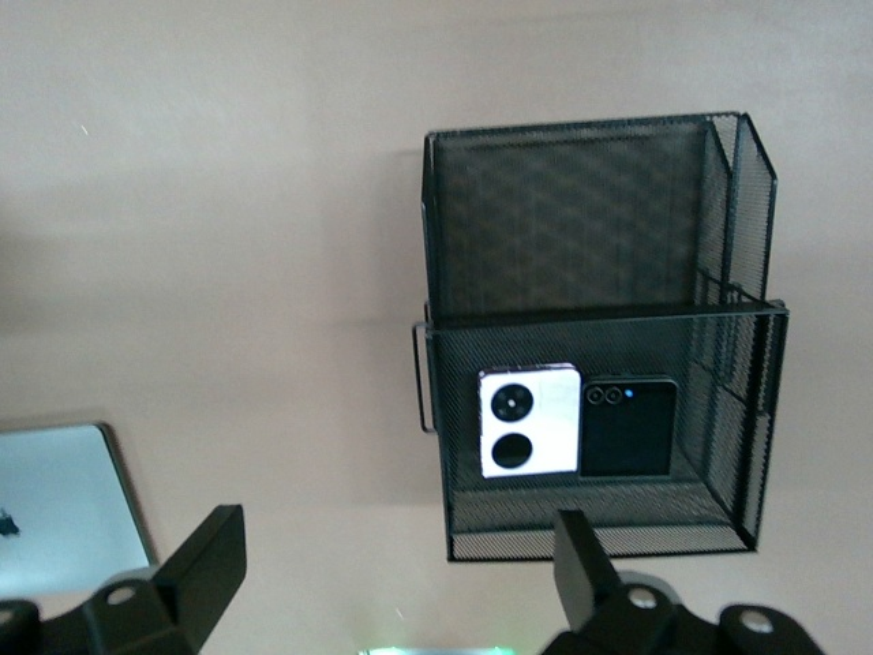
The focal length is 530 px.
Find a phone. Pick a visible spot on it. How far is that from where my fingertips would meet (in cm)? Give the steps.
Where the fingertips would meet: pixel (405, 521), depth ≈ 16.4 cm
Phone: pixel (528, 403), depth ≈ 39.1 cm
Forward = object depth − fingertip depth = 39.1 − 16.4 = 22.7 cm
Right of the fingertips ≈ 7.6 cm
Down from the fingertips ≈ -0.5 cm
Distance = √(forward² + right² + down²) = √(22.7² + 7.6² + (-0.5)²) = 23.9 cm
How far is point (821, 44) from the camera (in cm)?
43.8
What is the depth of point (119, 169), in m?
0.490
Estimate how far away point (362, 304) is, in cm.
52.0
